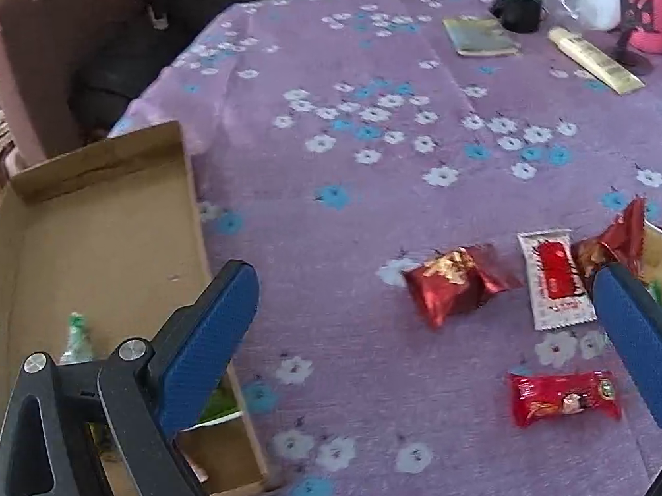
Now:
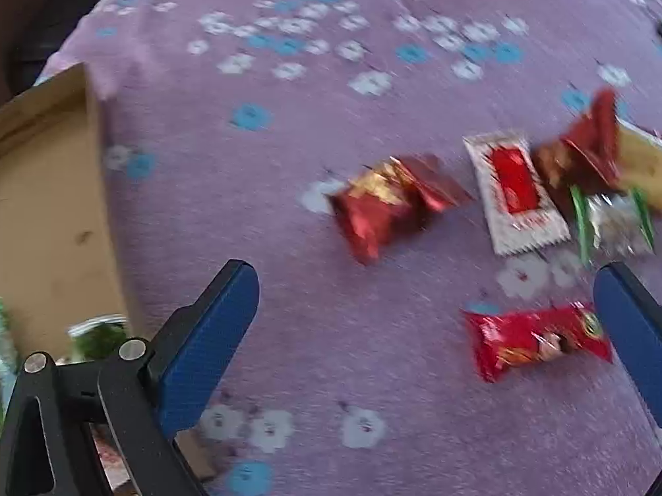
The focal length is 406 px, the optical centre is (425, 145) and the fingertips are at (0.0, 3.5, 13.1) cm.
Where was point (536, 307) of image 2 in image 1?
[564, 373]
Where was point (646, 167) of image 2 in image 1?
out of view
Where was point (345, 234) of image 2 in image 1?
[416, 304]
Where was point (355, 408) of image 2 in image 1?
[410, 441]
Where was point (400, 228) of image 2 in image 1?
[462, 304]
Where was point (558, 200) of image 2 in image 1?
[590, 288]
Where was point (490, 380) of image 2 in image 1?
[521, 427]
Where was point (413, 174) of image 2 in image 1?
[474, 261]
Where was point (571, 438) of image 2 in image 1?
[581, 478]
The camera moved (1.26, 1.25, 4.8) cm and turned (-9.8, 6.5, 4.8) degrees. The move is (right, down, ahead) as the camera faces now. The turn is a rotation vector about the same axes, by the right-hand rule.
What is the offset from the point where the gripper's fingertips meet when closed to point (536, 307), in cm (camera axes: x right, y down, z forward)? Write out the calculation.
In image 1: (564, 373)
Lens distortion: too large to triangulate
Estimated depth ≈ 17.5 cm
Right of the camera ≈ 5.2 cm
Down from the camera ≈ 7.6 cm
From the fingertips = (right, down, depth) − fingertips = (5.2, 7.6, 17.5) − (0.0, 3.5, 13.1) = (5.2, 4.1, 4.4) cm
Between the fingers? no
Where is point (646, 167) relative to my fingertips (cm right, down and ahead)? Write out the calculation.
In image 1: out of view, so can't triangulate
Estimated depth ≈ 21.1 cm
Right of the camera ≈ 12.8 cm
Down from the camera ≈ 1.3 cm
From the fingertips = (right, down, depth) − fingertips = (12.8, 1.3, 21.1) − (0.0, 3.5, 13.1) = (12.8, -2.2, 8.0) cm
Between the fingers? no
